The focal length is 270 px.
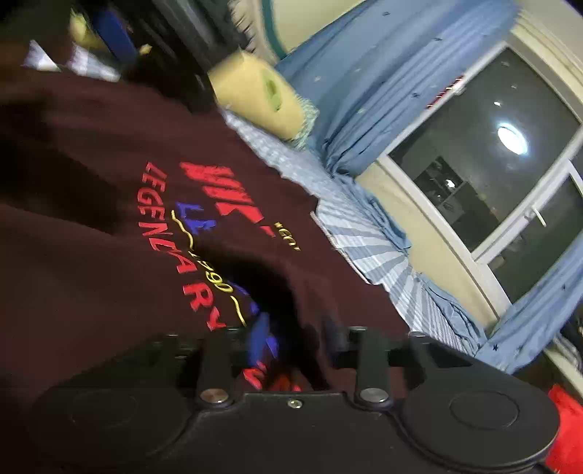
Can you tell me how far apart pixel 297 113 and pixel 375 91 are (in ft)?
2.24

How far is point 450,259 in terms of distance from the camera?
1.30 meters

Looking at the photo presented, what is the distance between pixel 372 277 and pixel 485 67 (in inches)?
73.22

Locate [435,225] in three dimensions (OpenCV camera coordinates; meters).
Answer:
(0.762, -0.140, 1.334)

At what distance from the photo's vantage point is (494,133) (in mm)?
1242

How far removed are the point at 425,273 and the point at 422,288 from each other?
13.02 inches

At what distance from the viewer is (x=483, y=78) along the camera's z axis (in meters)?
1.21

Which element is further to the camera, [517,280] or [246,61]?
[517,280]

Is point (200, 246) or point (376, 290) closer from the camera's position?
point (200, 246)

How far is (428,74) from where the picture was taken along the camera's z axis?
1.09 m

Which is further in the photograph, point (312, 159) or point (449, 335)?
point (312, 159)

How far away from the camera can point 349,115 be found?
1.36 metres

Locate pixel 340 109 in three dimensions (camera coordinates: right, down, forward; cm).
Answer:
(25.6, -81.0, 138.5)

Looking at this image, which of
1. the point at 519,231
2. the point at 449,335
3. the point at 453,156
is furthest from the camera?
the point at 453,156

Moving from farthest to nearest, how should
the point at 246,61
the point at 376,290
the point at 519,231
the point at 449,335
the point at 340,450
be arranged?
the point at 519,231 → the point at 449,335 → the point at 246,61 → the point at 376,290 → the point at 340,450

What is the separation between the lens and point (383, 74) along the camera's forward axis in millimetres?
1256

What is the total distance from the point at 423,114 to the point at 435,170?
352 mm

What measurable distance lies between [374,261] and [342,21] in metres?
1.71

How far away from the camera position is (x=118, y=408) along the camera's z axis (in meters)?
0.04

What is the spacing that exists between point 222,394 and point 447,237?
1518 millimetres

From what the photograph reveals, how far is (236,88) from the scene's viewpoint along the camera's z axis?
604 millimetres

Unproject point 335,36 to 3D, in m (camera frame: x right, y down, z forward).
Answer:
(0.267, -1.411, 1.358)

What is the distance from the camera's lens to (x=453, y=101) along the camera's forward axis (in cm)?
133.0
